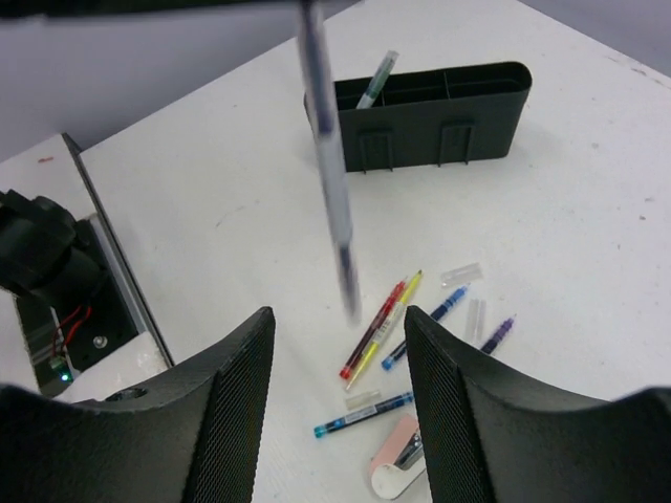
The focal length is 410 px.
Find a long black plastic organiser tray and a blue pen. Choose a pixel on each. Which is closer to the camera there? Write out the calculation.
Long black plastic organiser tray: pixel (444, 115), depth ≈ 44.1 cm
Blue pen: pixel (388, 364), depth ≈ 39.1 cm
Depths: 39.1 < 44.1
Answer: blue pen
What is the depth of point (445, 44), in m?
0.623
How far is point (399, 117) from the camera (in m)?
0.443
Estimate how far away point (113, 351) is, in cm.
43.2
